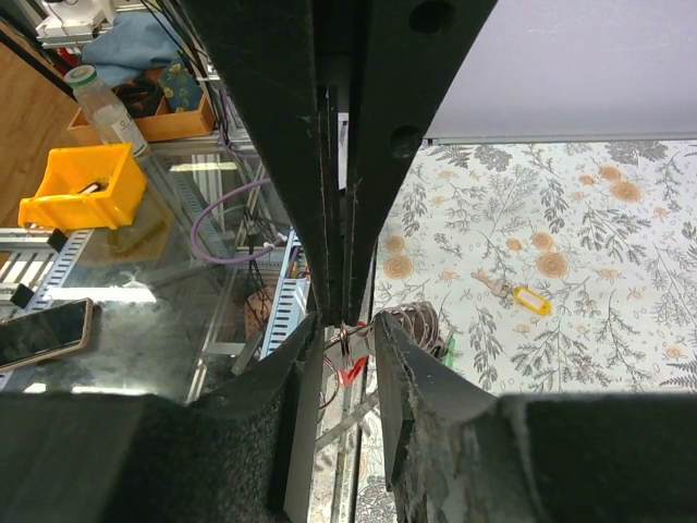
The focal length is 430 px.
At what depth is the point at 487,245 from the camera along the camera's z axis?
0.59 m

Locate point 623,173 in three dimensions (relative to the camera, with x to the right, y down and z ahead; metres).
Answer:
(0.409, -0.140, 0.636)

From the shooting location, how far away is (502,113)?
2.416 ft

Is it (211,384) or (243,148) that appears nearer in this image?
(211,384)

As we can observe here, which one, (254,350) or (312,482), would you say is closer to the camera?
(312,482)

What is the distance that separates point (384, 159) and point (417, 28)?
3.4cm

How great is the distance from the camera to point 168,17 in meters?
0.64

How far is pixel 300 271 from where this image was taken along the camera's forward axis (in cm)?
59.9

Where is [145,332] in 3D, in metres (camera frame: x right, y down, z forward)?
(-0.279, 0.089, 0.571)

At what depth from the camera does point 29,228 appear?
0.68 m

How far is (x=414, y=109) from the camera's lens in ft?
0.30

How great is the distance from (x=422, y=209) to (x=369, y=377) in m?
0.27

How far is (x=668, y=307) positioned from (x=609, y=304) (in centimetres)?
6.6

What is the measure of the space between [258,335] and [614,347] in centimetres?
42.8

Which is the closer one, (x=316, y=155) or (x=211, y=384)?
(x=316, y=155)

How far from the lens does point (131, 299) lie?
1.993 feet

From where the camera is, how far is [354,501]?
0.43 meters

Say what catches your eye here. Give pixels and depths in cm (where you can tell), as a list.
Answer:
- yellow key (512, 292): 54.2 cm
- red key (354, 373)
- keyring (344, 347)
